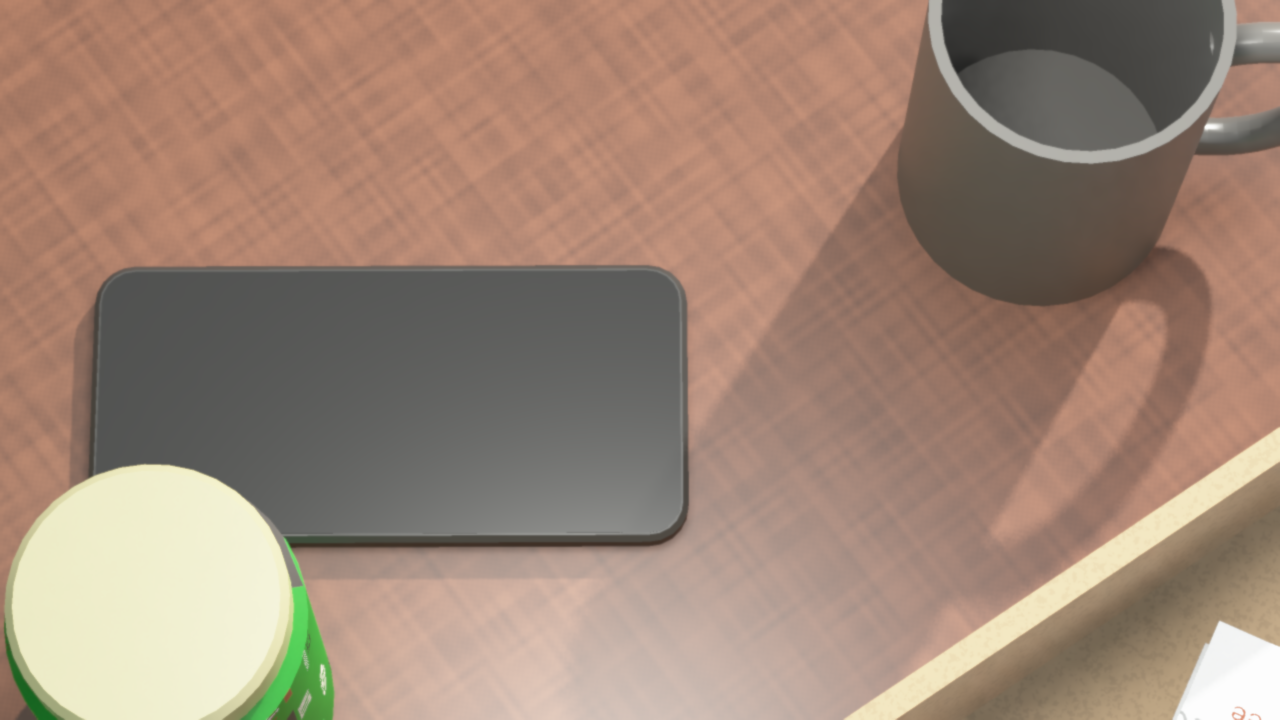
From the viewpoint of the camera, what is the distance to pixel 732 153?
105.4 cm

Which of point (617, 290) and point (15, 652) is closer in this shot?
point (15, 652)

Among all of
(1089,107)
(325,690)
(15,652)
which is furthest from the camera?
(1089,107)

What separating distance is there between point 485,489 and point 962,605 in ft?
0.41

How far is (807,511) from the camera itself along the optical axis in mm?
1025

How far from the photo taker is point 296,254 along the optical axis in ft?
3.43

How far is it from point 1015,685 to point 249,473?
0.20 metres

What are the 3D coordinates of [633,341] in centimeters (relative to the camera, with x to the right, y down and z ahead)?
(-0.2, -0.5, 103.0)

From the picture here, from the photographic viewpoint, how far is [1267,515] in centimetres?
102.3

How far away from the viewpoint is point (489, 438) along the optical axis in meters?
1.02

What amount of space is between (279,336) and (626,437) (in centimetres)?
9.4

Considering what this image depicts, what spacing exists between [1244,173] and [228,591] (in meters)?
0.31

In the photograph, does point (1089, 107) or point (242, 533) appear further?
point (1089, 107)

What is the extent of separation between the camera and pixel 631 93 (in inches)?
41.67

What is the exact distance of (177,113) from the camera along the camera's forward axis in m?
1.06

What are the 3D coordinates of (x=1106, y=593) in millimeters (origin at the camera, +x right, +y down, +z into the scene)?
(113, 57, 968)

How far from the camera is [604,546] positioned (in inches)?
40.19

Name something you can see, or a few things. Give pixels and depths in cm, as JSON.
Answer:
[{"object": "phone", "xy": [407, 398], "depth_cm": 102.5}]
